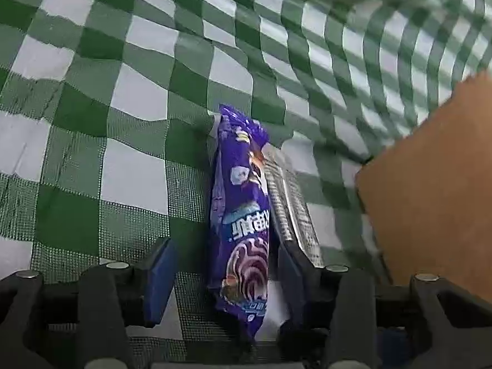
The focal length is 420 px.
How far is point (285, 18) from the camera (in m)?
0.426
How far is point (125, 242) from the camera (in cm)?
16.1
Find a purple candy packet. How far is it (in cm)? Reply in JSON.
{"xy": [238, 208], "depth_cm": 17.3}
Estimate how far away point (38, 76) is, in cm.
18.5
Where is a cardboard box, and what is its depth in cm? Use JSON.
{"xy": [473, 200], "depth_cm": 21.8}
